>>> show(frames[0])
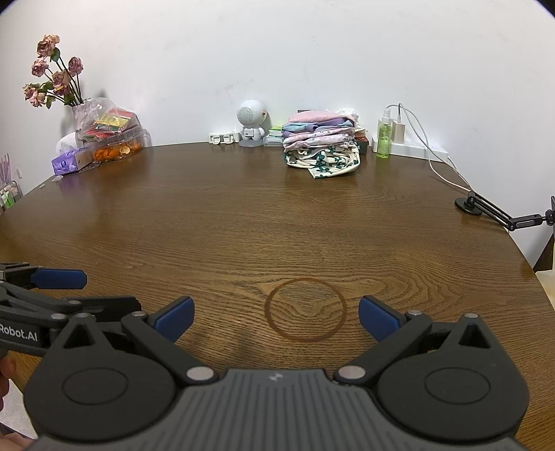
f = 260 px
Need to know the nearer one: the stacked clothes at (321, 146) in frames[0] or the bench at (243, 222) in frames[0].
the bench
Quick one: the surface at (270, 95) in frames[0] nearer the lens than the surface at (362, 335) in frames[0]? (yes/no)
no
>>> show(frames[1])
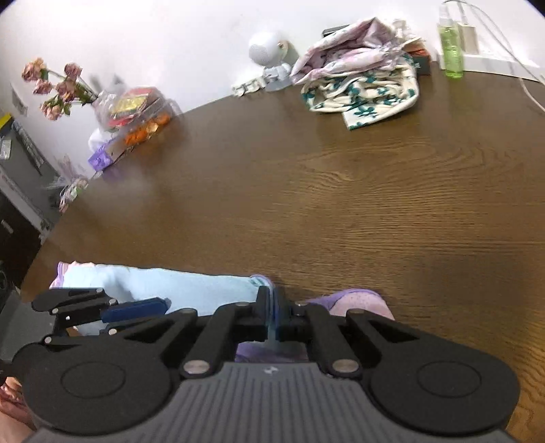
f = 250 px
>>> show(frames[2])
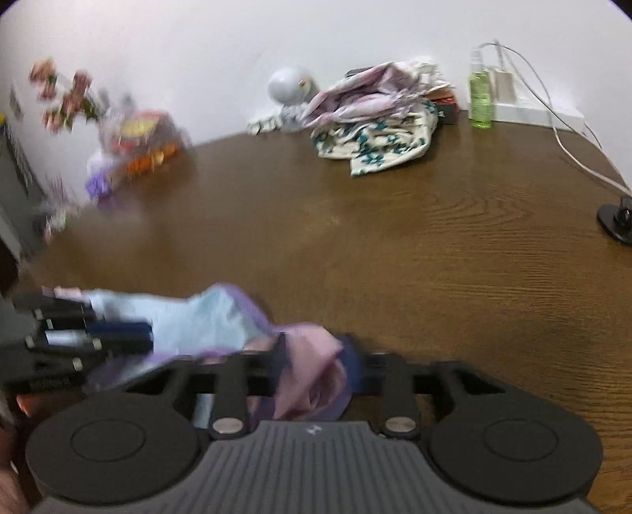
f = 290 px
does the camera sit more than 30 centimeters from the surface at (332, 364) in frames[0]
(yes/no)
no
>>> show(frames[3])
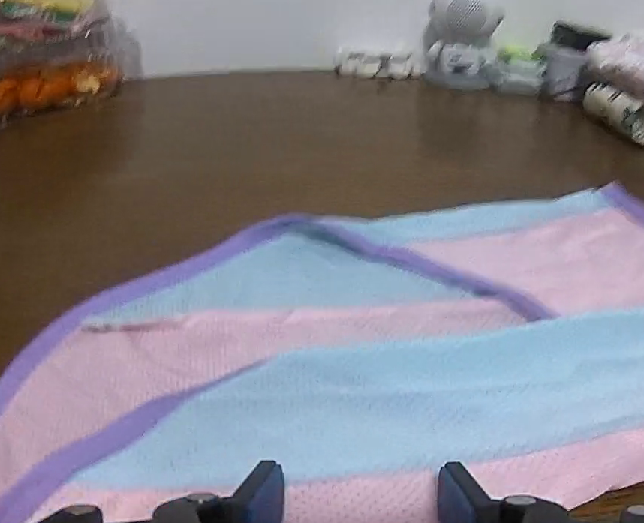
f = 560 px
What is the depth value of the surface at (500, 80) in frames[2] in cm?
about 32.0 centimeters
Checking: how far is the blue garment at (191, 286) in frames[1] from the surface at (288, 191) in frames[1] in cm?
about 12.8 centimeters
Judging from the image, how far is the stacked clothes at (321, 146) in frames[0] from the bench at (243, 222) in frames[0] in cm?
about 23.7 centimeters
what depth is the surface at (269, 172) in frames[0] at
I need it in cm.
about 52.5 centimeters
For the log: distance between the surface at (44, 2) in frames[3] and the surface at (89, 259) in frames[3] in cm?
about 43.1 centimeters
